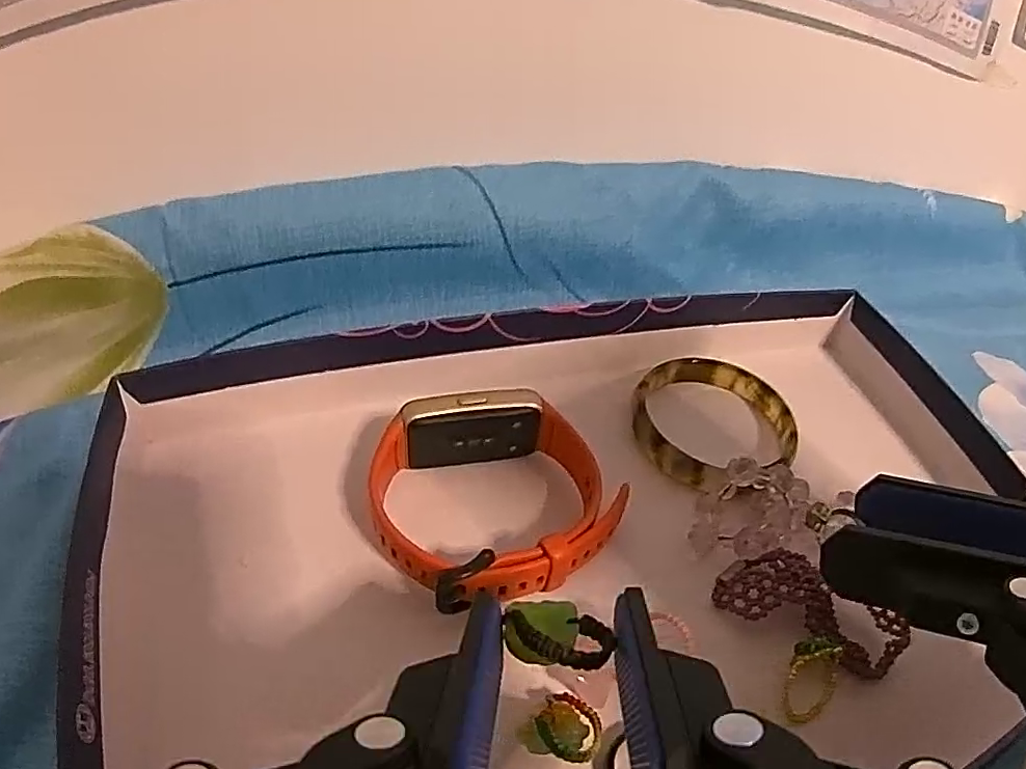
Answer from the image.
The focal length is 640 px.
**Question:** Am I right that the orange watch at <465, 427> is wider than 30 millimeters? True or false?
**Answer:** True

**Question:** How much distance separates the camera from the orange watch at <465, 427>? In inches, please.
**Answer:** 7.4 inches

